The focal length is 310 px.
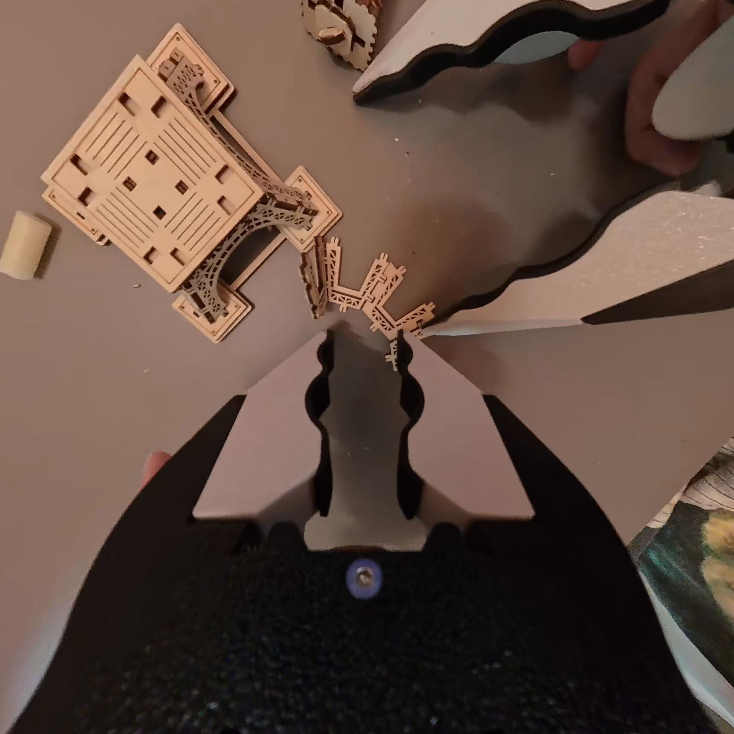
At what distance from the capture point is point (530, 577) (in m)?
0.051

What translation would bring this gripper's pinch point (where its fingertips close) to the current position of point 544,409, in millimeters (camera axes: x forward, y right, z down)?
(28, 104, 39)

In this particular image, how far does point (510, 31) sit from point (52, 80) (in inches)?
6.24

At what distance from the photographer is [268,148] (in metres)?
0.127

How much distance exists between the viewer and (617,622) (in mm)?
48

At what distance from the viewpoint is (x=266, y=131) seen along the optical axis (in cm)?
12.5

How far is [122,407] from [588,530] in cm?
18.9

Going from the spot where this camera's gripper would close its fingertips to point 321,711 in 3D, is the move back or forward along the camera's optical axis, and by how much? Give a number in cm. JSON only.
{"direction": "back", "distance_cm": 11.5}

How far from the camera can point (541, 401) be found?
0.179 meters

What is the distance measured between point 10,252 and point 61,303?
0.023m

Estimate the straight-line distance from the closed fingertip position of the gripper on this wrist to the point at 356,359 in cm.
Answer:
1.4

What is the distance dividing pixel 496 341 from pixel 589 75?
4.66 inches

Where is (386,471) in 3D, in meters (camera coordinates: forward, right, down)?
(0.182, 0.012, 0.062)

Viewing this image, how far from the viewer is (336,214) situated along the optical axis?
0.434 feet

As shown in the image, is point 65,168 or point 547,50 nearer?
point 65,168

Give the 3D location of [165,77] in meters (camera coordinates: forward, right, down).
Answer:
(0.098, -0.064, -0.093)

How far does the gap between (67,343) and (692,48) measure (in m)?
0.265

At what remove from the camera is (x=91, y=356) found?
0.144m

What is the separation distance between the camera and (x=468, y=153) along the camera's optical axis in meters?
0.135

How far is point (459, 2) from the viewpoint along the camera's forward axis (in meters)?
0.087

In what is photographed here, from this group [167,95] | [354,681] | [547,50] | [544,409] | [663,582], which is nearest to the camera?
[354,681]

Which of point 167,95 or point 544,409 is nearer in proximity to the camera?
point 167,95

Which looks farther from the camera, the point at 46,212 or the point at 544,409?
the point at 544,409

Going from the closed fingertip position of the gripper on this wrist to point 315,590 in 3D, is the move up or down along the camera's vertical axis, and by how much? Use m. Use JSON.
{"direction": "down", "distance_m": 0.050}

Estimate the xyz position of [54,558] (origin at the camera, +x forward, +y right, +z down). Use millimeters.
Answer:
(174, -177, 108)

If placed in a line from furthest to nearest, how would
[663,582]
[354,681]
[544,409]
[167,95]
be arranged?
[663,582], [544,409], [167,95], [354,681]

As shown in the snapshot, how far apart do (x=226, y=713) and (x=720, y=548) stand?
352mm
